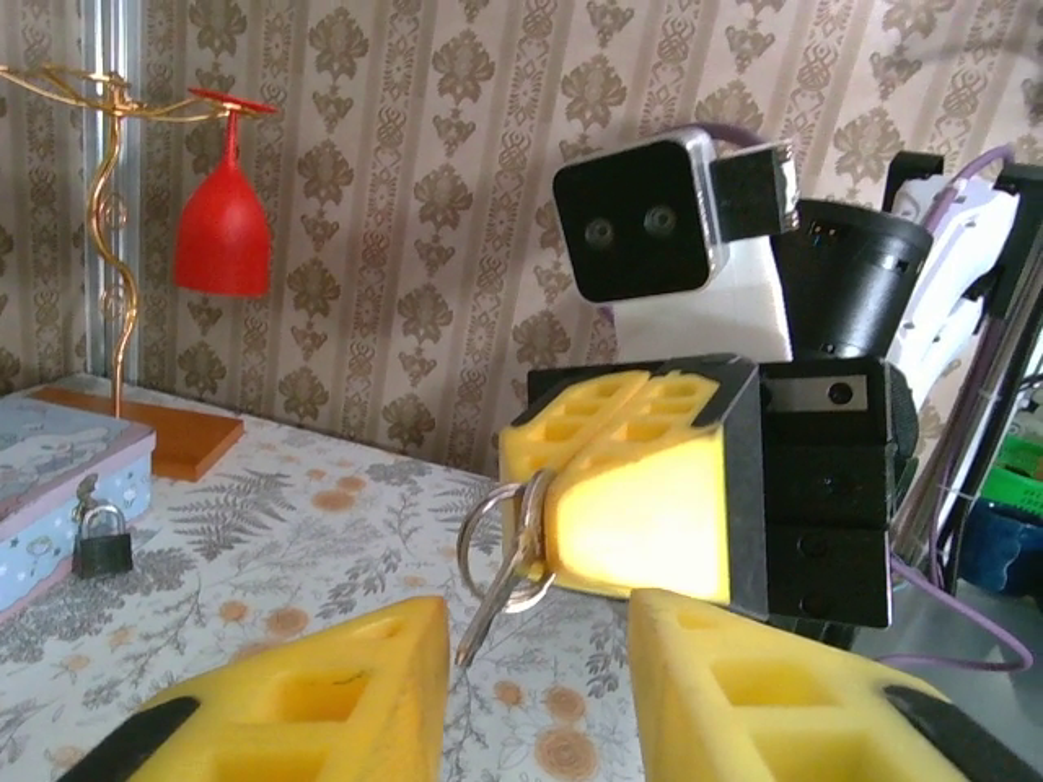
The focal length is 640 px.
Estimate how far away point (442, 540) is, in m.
0.590
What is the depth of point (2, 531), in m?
0.378
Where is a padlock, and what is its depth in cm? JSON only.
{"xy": [100, 554], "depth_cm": 44.3}
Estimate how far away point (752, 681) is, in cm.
7.2
